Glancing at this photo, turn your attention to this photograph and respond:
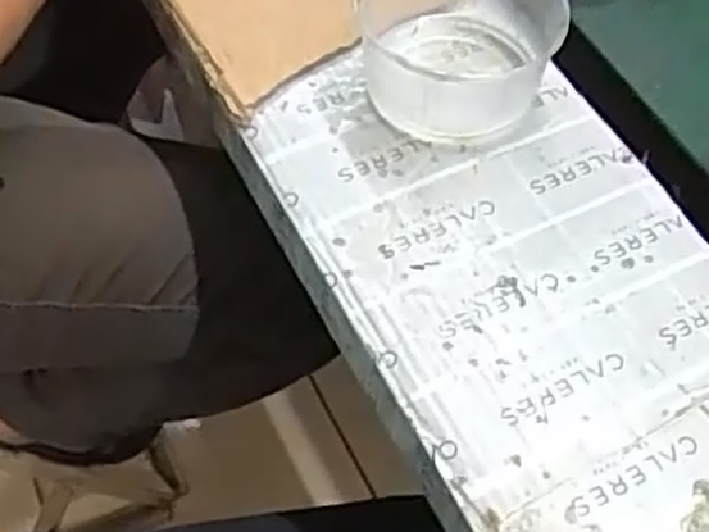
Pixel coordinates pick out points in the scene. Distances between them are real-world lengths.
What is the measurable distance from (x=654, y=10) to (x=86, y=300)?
43.8 centimetres

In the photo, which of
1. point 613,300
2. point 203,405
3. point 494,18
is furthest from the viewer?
point 203,405

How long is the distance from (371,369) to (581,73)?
257mm

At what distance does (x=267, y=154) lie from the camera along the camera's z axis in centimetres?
55.4

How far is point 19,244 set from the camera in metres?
0.625

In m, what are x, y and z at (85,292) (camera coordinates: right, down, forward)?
(-0.172, 0.017, 0.638)

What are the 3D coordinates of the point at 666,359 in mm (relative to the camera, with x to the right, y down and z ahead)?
(158, 48, 476)

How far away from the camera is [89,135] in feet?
2.270

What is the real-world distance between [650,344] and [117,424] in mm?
488

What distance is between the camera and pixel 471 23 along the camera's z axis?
604 mm

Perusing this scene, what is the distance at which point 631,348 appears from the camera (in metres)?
0.479

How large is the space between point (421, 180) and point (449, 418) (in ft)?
0.479

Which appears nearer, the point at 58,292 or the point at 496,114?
the point at 496,114

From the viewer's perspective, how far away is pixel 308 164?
550 mm

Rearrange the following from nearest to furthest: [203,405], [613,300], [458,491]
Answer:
1. [458,491]
2. [613,300]
3. [203,405]

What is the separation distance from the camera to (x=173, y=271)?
0.641 metres

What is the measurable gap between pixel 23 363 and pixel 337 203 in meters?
0.295

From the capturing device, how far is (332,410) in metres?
1.244

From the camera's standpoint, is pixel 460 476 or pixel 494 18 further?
pixel 494 18

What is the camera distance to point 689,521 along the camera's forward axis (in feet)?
1.404

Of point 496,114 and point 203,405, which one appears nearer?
point 496,114

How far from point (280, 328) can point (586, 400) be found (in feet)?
0.862

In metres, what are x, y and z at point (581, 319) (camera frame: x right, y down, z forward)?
(0.117, 0.028, 0.488)
